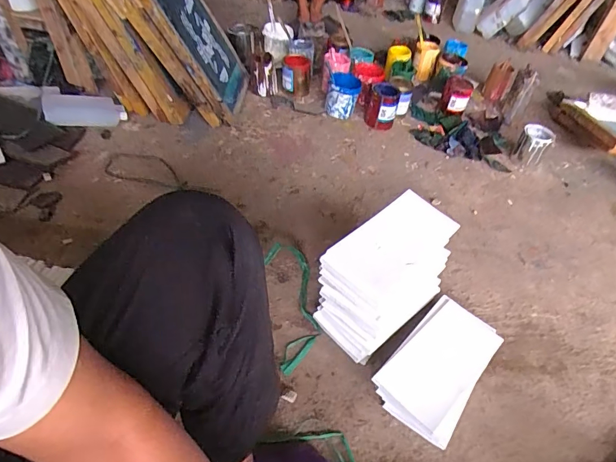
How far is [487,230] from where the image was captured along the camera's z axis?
1144 mm

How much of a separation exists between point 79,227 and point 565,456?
1.20 meters

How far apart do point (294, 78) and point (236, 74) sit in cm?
21.3

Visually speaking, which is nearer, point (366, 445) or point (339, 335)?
point (366, 445)

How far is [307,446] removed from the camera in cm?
72.8

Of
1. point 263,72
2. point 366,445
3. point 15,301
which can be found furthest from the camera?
point 263,72

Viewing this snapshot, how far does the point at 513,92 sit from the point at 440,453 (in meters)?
1.37

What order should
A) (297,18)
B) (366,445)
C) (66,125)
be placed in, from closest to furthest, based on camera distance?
(366,445) < (66,125) < (297,18)

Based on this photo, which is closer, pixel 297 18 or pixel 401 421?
pixel 401 421

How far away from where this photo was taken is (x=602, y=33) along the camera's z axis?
1769 mm

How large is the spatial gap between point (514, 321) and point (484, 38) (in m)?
1.69

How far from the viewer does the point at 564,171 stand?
134.0 cm

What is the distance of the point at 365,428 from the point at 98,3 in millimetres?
1220

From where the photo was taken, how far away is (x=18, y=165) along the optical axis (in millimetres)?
1111

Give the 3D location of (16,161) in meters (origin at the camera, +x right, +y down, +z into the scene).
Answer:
(-0.753, -0.182, 1.109)

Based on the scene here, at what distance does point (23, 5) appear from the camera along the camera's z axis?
1173 millimetres

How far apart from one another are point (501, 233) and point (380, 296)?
646 mm

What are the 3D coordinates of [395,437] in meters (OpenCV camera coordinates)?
(0.170, 0.399, 0.752)

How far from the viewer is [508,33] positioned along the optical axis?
78.07 inches

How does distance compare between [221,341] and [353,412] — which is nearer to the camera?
[221,341]

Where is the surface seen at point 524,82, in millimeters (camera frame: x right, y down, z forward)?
(813, -559, 1419)

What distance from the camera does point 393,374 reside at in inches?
29.88

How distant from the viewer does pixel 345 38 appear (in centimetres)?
159.0
